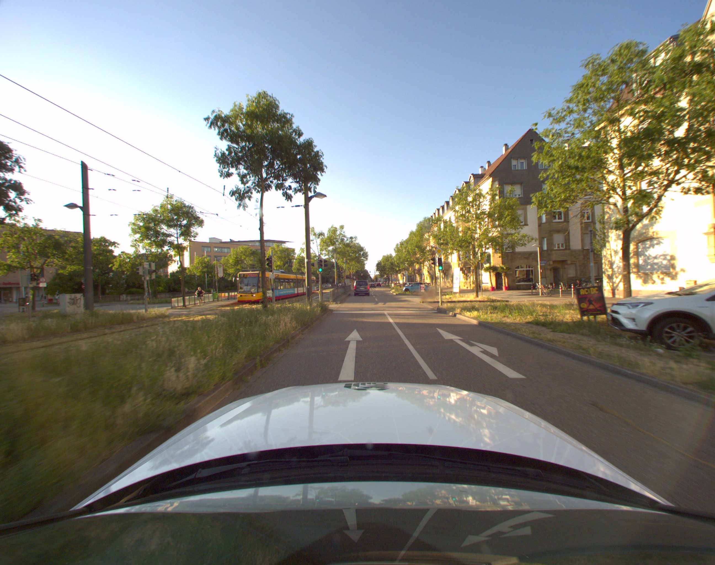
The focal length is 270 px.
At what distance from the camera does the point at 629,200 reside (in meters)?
8.61

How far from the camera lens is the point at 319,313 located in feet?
38.4

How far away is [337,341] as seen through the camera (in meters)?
7.21

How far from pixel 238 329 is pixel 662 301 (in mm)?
9786

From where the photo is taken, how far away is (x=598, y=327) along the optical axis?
25.8 ft

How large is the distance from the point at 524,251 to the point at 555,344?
33845 mm

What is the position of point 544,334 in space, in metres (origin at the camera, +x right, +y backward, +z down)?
(4.79, -7.03, 1.39)

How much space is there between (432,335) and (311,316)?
4.51 m

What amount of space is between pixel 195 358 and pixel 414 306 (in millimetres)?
14247

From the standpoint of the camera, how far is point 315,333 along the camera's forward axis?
27.5 ft

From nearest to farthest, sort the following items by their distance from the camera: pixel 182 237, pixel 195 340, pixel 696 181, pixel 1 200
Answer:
1. pixel 195 340
2. pixel 696 181
3. pixel 1 200
4. pixel 182 237

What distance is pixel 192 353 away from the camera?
4419 mm

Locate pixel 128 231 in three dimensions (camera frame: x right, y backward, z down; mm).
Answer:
(-16695, -19065, -3509)

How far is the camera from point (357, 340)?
715 centimetres

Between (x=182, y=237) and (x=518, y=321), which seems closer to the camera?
(x=518, y=321)

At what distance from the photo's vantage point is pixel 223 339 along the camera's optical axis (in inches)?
245

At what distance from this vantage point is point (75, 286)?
38985mm

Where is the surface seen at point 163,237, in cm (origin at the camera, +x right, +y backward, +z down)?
(-1432, -1926, -311)

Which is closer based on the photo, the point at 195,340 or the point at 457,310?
the point at 195,340

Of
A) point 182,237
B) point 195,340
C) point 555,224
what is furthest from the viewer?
point 555,224

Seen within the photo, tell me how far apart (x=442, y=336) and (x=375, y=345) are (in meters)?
2.14

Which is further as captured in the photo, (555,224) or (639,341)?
(555,224)

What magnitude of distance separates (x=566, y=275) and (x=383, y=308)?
31170 mm
